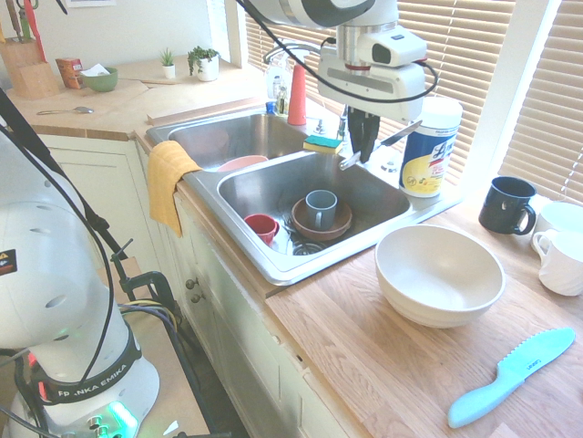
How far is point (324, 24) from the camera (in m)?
0.44
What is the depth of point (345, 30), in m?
0.50
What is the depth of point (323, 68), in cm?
60.9
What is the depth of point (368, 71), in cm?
53.3
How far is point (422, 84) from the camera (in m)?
0.50
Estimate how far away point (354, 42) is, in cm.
50.1
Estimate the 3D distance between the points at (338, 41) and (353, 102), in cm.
9.8
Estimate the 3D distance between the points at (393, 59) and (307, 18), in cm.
12.5
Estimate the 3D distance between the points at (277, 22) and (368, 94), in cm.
16.9
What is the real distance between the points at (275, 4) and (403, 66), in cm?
18.7
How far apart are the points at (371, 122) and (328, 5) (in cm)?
21.1
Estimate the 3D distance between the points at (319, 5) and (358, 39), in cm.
10.0
